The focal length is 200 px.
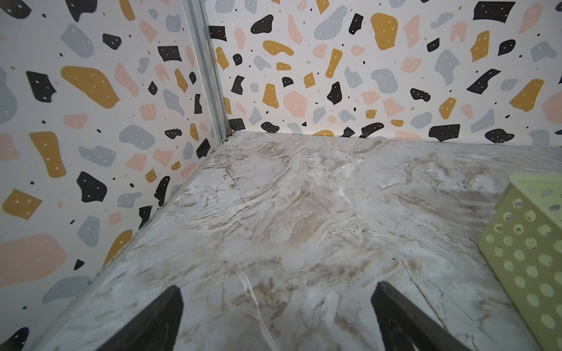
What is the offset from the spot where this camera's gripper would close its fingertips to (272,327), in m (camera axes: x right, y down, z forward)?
(-0.004, 0.072, 0.085)

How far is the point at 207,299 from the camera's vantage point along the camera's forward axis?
20.2 centimetres

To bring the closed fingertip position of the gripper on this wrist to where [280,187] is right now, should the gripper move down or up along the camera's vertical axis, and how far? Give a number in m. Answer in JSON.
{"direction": "up", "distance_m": 0.045}

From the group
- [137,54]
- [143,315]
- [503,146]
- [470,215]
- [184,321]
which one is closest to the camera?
[143,315]

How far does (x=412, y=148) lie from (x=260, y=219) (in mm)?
334

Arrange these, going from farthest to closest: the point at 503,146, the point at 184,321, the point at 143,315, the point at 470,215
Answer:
the point at 503,146, the point at 470,215, the point at 184,321, the point at 143,315

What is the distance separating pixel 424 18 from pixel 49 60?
54.4 centimetres

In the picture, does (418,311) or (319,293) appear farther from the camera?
(319,293)

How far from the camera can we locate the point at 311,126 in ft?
1.637

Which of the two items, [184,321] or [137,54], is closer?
[184,321]

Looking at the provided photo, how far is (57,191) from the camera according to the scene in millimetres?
236

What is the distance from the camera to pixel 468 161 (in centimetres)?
34.8

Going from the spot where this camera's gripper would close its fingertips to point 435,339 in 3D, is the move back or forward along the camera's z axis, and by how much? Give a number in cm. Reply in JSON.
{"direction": "back", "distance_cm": 3.3}

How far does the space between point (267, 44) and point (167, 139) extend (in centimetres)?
27.9

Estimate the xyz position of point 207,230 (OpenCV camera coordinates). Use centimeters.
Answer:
(-9.6, 6.1, 27.0)

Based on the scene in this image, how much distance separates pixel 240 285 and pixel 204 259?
58mm

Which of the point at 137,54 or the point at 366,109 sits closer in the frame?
the point at 137,54

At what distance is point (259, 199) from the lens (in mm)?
310

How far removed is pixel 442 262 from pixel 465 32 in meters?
0.378

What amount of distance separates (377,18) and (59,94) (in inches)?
19.29

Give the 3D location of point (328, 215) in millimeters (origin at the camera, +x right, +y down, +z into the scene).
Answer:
(72, 42, 275)

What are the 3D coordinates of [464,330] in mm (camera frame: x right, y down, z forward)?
(160, 117, 167)

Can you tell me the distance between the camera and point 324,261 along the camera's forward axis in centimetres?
22.5

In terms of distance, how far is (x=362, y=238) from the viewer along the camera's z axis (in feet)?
0.800

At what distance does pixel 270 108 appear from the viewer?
1.638 feet

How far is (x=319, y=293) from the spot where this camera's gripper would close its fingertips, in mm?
125

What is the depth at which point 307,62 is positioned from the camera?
1.382 ft
